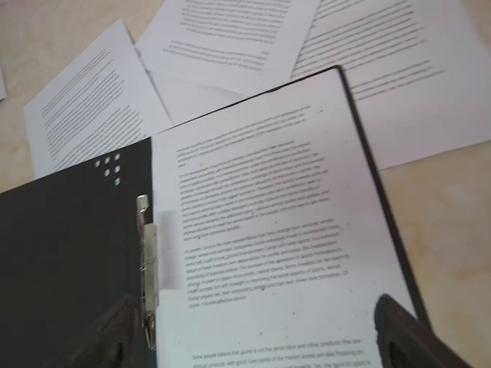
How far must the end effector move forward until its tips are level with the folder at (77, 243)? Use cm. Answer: Roughly 15.6 cm ahead of the tips.
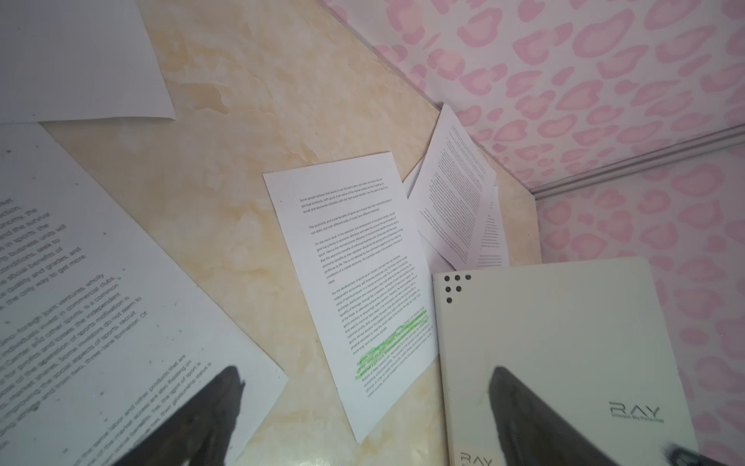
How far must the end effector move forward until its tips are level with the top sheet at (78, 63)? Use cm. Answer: Roughly 17.7 cm ahead of the tips.
